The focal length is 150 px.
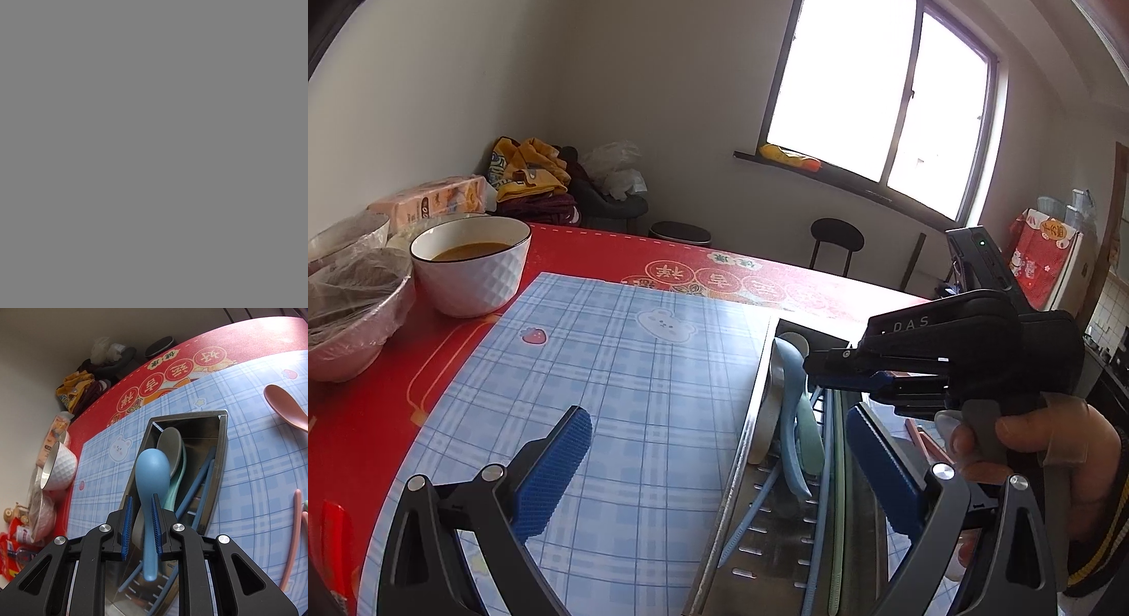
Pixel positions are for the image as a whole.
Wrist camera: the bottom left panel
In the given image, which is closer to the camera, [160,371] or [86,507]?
[86,507]

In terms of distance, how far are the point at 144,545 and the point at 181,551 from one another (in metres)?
0.09

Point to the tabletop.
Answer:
[237,339]

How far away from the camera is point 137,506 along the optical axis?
0.525ft

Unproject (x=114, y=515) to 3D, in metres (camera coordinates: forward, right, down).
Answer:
(0.091, -0.026, 0.036)

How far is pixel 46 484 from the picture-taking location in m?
0.29

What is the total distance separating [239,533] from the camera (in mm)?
106

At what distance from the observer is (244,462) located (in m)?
0.13

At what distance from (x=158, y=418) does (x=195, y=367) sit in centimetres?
15.8

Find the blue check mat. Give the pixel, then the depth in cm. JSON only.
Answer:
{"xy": [250, 474], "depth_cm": 12.1}

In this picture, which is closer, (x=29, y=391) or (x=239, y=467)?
(x=239, y=467)

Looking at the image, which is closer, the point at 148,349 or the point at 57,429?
the point at 57,429

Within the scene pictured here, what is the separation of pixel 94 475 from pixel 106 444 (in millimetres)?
71

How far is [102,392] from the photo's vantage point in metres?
0.65

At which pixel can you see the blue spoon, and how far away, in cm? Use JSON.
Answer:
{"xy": [152, 474], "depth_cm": 14.2}

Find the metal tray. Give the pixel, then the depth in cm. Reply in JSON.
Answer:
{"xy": [222, 450], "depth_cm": 10.9}

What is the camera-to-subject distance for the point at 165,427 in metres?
0.17

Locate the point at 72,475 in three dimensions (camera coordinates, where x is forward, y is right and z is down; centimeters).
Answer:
(34.7, -21.5, 3.5)

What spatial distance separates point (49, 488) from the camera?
12.22 inches

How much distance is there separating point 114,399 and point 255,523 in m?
0.42

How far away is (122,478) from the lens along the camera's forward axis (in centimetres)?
23.1
